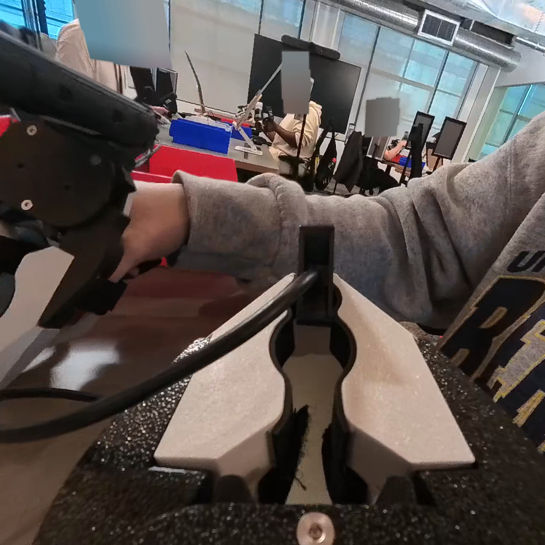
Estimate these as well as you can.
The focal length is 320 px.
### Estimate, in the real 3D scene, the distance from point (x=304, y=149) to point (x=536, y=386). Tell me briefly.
Roughly 313.7 cm.

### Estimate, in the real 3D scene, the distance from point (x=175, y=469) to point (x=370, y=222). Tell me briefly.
Roughly 30.2 cm.

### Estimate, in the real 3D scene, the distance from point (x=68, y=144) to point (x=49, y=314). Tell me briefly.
Roughly 9.0 cm.

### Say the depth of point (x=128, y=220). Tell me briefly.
Close to 19.3 cm.

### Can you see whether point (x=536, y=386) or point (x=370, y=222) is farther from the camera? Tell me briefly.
Point (x=370, y=222), by depth.

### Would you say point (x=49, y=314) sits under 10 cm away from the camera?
no

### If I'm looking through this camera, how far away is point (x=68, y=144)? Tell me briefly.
Depth: 19.5 cm.

